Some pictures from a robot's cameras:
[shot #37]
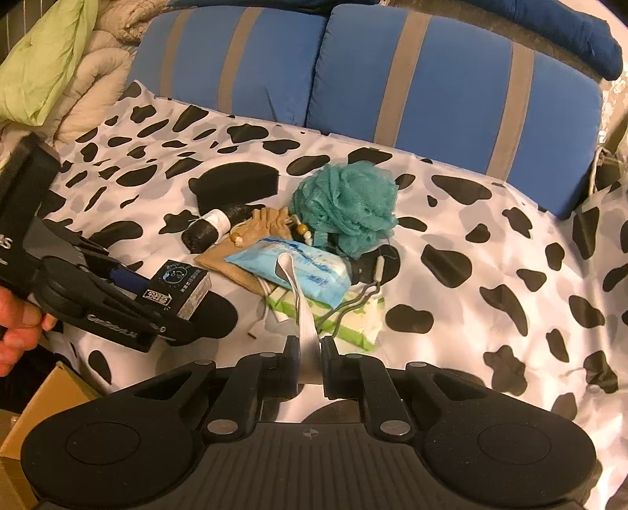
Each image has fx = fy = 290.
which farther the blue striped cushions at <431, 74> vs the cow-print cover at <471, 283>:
blue striped cushions
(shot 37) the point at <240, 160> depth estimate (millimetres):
493
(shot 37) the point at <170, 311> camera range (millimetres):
221
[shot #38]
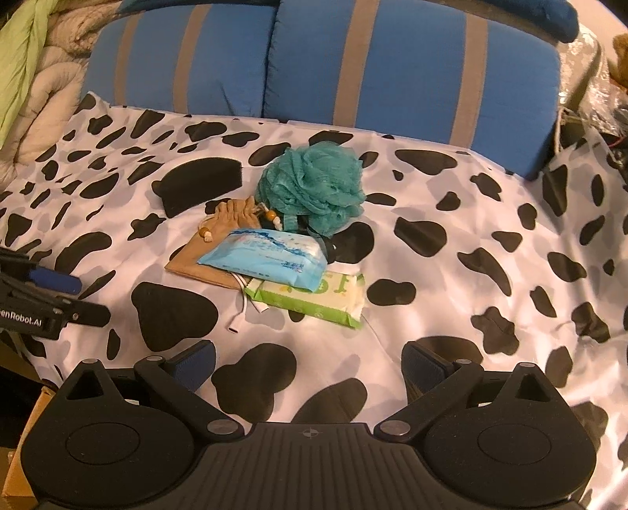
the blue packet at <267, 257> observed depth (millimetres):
286
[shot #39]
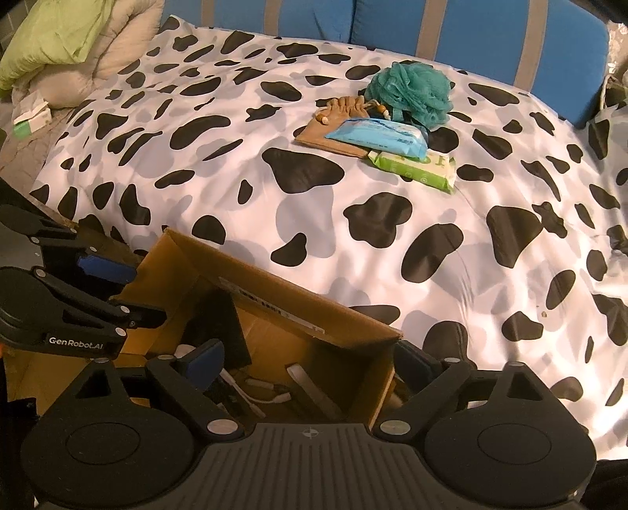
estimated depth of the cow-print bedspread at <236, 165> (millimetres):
348
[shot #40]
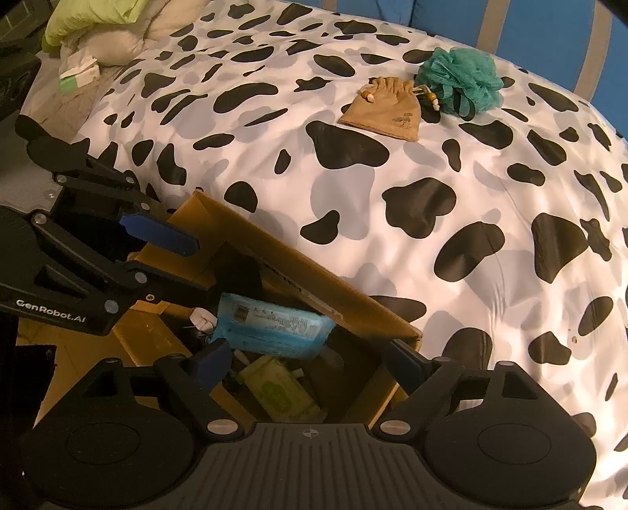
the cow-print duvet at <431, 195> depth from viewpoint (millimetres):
272
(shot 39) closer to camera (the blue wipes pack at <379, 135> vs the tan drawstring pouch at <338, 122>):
blue wipes pack
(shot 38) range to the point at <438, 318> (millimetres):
260
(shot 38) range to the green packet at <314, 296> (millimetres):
272
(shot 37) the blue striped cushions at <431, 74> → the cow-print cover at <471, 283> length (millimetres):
380
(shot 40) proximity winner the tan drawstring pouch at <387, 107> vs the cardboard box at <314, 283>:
cardboard box
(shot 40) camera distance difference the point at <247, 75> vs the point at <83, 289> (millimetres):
322
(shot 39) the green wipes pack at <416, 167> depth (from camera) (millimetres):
316
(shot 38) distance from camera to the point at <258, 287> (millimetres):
286
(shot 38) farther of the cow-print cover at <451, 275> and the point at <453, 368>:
cow-print cover at <451, 275>
